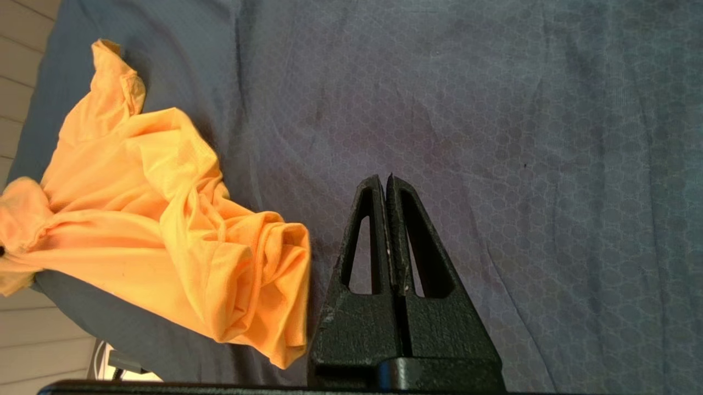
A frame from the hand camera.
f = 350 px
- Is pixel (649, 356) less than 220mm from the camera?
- yes
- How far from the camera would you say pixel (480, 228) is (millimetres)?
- 197mm
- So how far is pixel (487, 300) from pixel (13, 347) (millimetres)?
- 1684mm
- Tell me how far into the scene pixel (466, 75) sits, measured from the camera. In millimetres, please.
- 217mm
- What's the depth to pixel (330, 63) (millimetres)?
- 270mm
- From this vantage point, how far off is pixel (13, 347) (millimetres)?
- 1210mm
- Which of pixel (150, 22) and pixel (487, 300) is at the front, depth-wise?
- pixel (487, 300)
